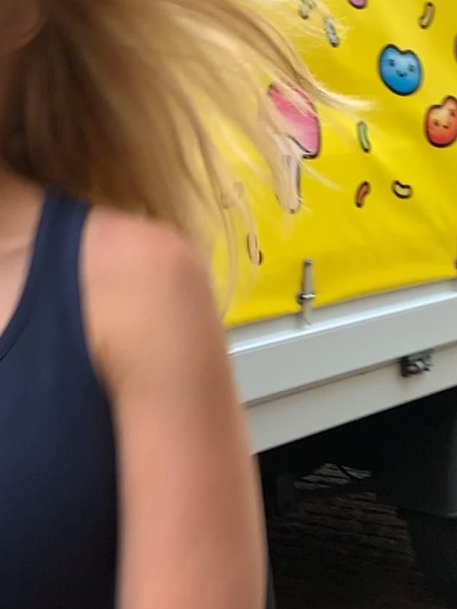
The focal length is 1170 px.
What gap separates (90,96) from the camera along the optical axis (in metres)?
0.78

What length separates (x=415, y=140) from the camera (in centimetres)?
275

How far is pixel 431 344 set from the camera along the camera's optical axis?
2901 millimetres

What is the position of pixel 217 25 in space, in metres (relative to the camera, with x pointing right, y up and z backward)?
(-0.01, 0.18, -0.76)

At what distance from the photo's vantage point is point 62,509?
69cm

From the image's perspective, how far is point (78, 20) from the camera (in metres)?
0.76

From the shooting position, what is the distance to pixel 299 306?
245 cm

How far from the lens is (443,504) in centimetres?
313

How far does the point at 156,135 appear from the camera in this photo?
0.78m

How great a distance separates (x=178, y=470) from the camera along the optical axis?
2.32ft
